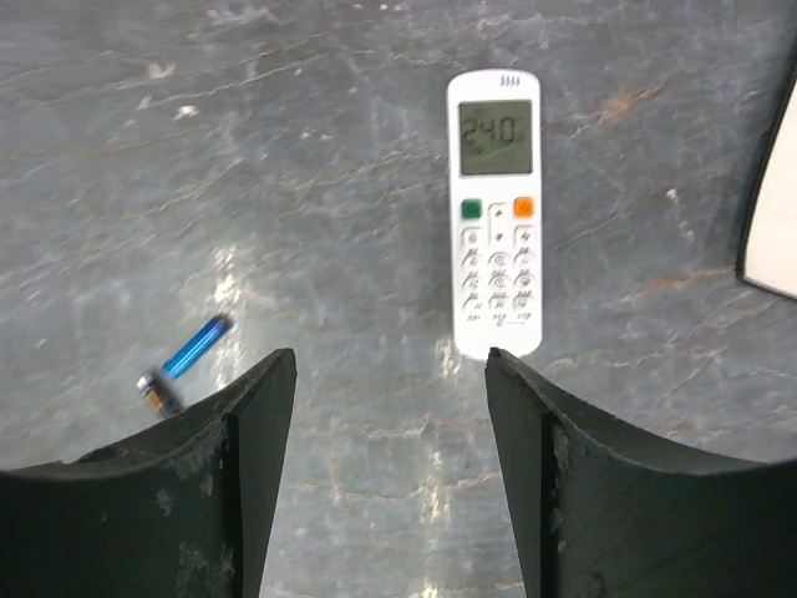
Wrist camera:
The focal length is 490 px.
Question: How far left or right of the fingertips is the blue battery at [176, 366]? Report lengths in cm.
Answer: Something like 11.8 cm left.

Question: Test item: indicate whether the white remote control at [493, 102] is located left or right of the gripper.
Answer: For the white remote control at [493, 102], it's right.

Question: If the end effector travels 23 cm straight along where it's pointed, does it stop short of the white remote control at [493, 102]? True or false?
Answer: false

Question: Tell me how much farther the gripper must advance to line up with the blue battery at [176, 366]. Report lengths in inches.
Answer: The blue battery at [176, 366] is 2.4 in ahead.

